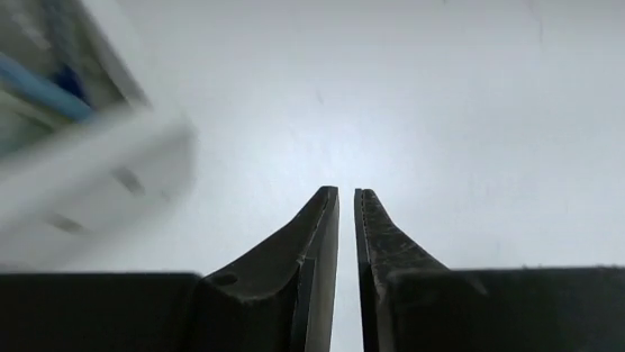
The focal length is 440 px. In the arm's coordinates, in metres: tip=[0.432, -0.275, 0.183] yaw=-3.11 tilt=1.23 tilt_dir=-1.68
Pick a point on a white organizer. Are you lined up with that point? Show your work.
White organizer: pixel (81, 183)
Spot straight below the gripper: (267, 243)
Offset right in the picture ≈ -0.087 m
Offset up in the picture ≈ 0.006 m
Picture right, in the arm's axes = (cos(yaw), sin(yaw)) = (cos(-3.11), sin(-3.11)) = (-1.000, -0.032)
Picture up, in the arm's axes = (-sin(yaw), cos(yaw)) = (0.032, -1.000)
Move = offset right · picture right + offset up · picture up = -0.087 · (-1.000, -0.032) + 0.006 · (0.032, -1.000) = (0.087, -0.003) m
Goal = tip + move = (0.432, -0.275) + (0.087, -0.003) = (0.519, -0.278) m
Distance to move = √(0.087² + (-0.003)²) = 0.087 m
Lined up (within 0.02 m)? 0.087 ≥ 0.02, so no
